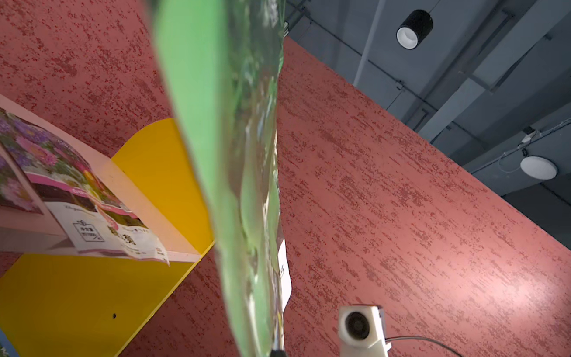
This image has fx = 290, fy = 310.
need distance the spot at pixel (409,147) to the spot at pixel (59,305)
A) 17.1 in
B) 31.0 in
B
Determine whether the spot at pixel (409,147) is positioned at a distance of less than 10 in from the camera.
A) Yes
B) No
B
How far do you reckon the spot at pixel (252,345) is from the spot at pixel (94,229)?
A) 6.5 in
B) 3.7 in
A
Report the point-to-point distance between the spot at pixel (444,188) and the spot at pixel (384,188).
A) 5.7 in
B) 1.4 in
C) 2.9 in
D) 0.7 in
A
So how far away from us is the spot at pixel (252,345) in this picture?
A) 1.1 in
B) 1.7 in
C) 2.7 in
C
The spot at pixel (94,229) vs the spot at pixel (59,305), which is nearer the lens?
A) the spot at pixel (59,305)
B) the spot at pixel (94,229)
B
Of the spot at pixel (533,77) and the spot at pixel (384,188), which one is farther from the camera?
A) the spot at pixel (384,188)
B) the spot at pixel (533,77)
B
